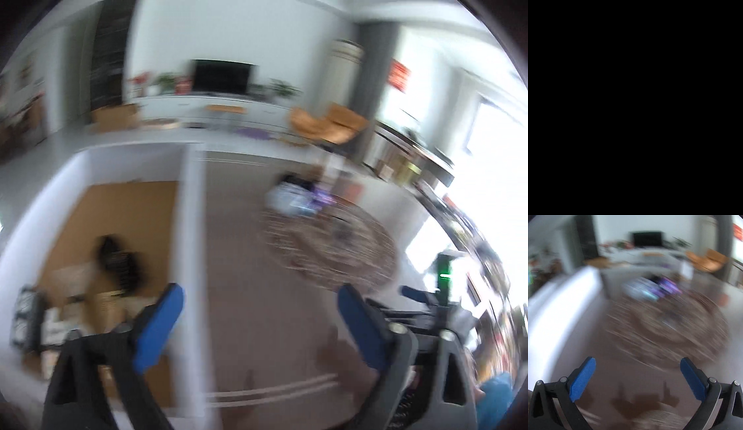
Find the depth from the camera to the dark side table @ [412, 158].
Estimated at 183.7 centimetres.
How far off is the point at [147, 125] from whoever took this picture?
Depth: 213.6 centimetres.
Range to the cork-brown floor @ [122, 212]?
37.4 centimetres, roughly.
